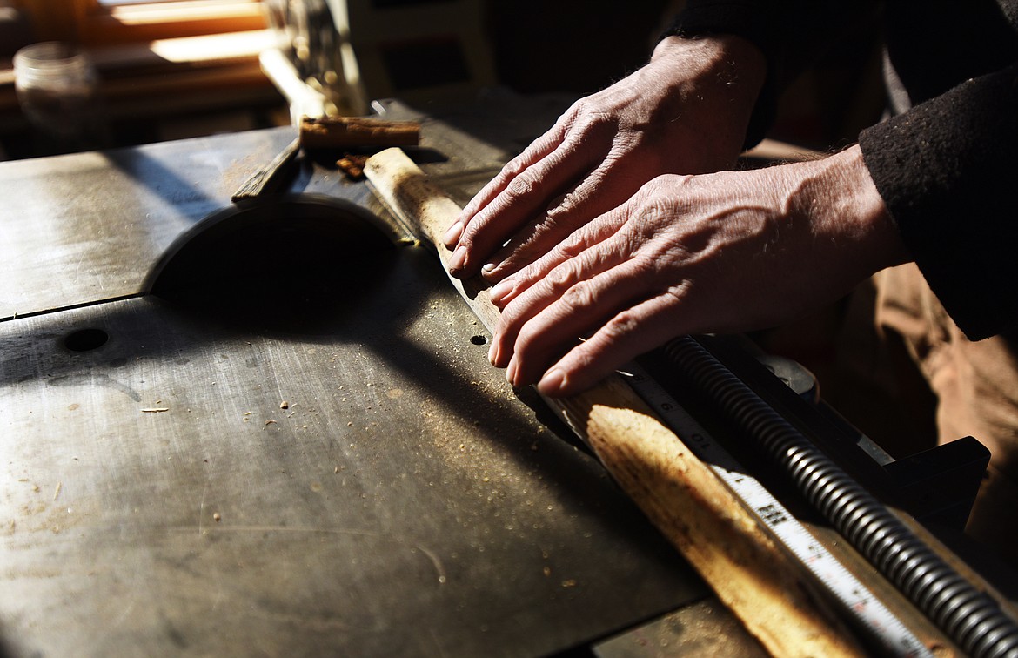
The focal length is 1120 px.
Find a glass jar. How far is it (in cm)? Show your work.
Location: (60, 94)
Edge pixels: (31, 45), (90, 148)
Size in the image = √((90 − 31)² + (148 − 45)²) = 119 px
Physical size ≈ 11.6 cm
Distance = focal length × physical size / size in the image = 1120 × 11.6 / 119 = 109.2 cm
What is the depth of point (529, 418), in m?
0.471
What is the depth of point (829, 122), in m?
1.276
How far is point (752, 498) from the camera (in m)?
0.422
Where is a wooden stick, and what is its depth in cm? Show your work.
Location: (357, 132)
Edge pixels: (300, 131), (419, 133)
Size in the image = √((419 − 300)² + (133 − 131)²) = 119 px
Physical size ≈ 7.1 cm
Distance = focal length × physical size / size in the image = 1120 × 7.1 / 119 = 66.8 cm
